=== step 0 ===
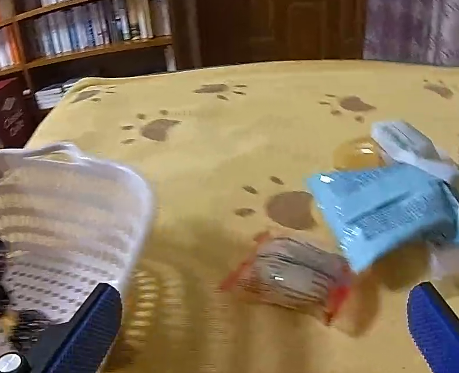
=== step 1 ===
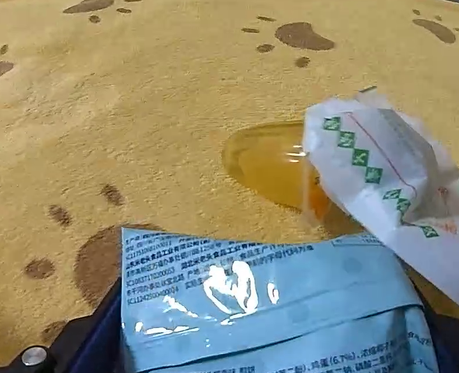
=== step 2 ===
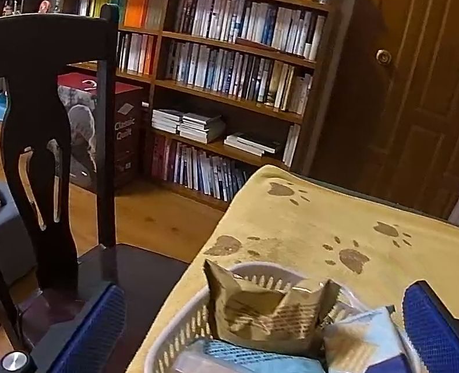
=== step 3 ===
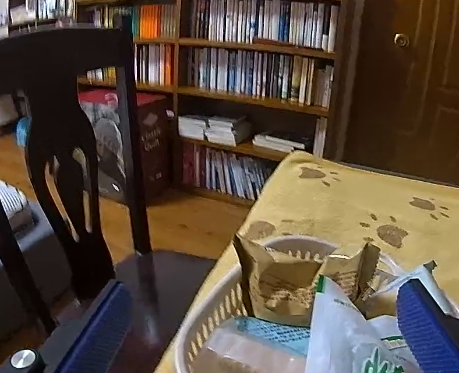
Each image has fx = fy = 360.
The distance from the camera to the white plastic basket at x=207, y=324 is 0.195 m.
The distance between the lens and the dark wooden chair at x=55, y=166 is 0.594 m.
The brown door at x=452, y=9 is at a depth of 1.273 m.
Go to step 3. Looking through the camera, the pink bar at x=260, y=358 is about 0.161 m away.
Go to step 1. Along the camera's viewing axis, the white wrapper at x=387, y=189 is 0.096 m out.
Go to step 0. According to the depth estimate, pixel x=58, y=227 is 0.224 m from the camera.
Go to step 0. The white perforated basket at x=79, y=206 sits 0.216 m from the camera.
